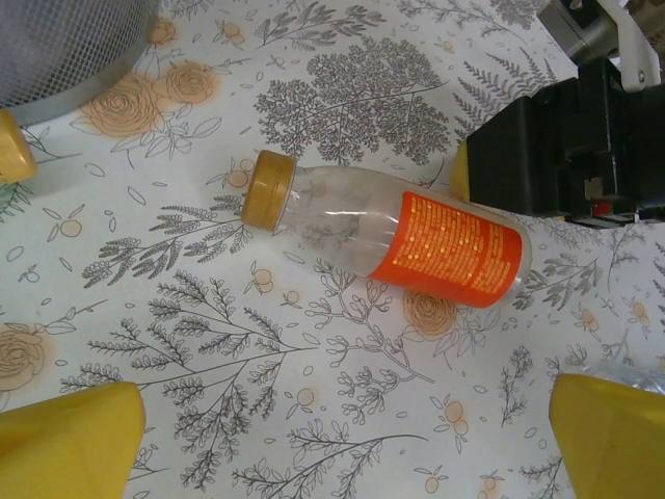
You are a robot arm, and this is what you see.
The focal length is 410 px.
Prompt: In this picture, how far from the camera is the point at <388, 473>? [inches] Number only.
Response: 8.7

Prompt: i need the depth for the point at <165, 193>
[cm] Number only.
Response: 22.2

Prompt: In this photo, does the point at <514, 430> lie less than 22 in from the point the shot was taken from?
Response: yep

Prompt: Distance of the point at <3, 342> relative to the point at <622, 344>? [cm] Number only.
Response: 39.2

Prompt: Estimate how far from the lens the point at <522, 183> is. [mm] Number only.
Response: 199

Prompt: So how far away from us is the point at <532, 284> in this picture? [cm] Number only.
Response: 29.3

